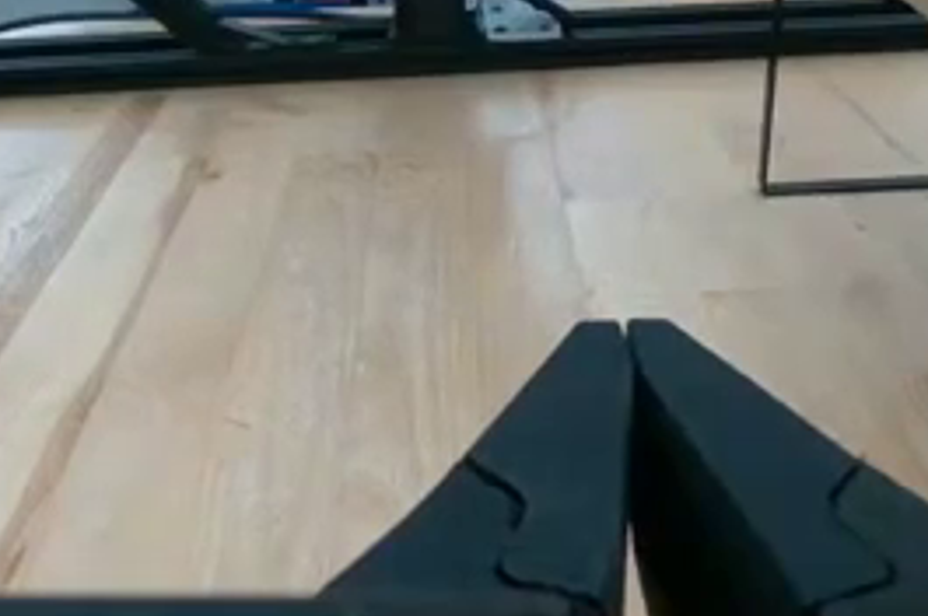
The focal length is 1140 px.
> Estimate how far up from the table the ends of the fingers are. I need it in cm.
17.8 centimeters
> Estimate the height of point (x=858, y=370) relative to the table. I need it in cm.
0.0 centimeters
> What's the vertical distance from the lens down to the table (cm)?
23.9 centimeters
